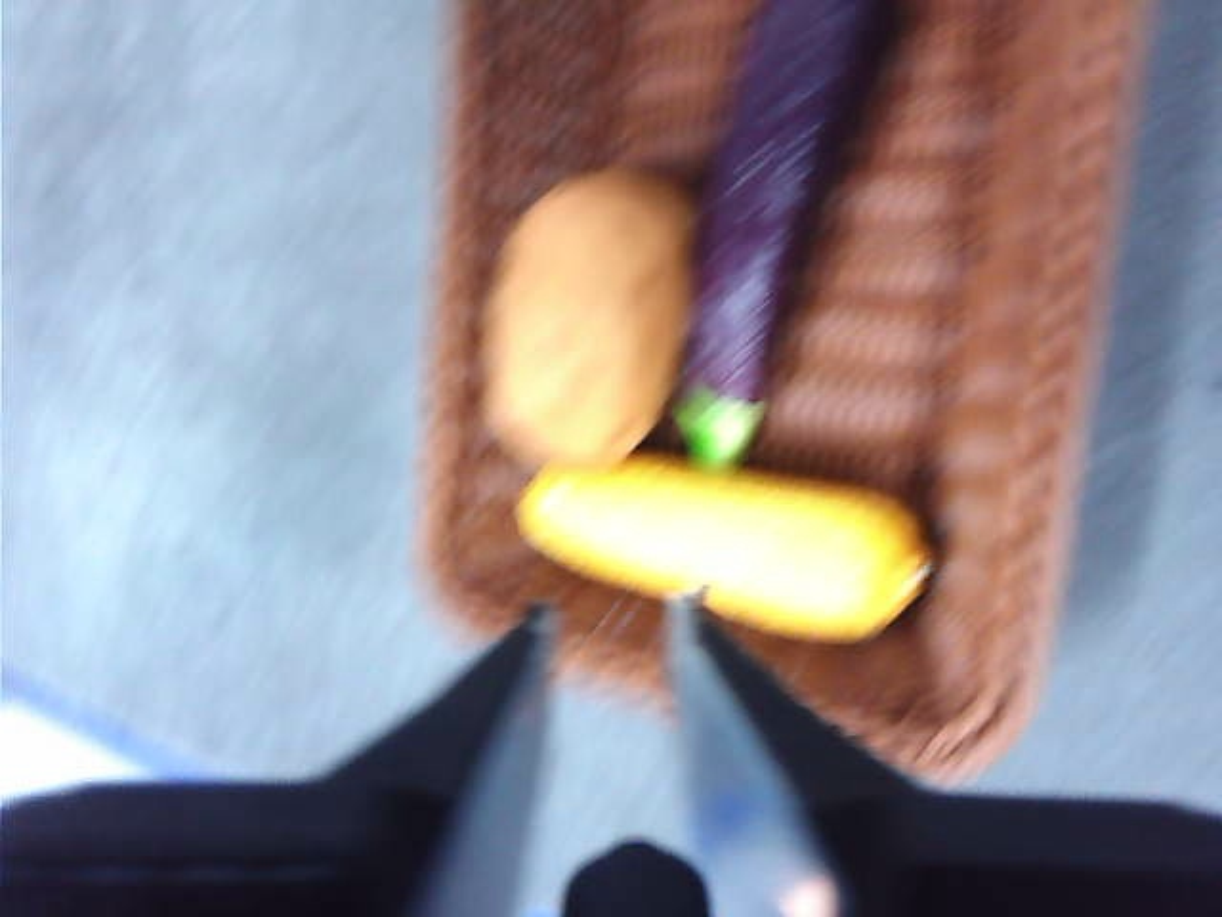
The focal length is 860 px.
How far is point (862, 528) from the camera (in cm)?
24.8
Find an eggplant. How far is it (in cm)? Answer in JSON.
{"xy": [766, 213], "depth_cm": 25.9}
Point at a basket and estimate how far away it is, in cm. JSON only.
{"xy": [1041, 383], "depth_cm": 20.7}
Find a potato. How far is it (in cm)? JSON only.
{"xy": [583, 318], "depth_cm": 25.5}
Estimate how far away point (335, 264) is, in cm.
39.2
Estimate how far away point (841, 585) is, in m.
0.245
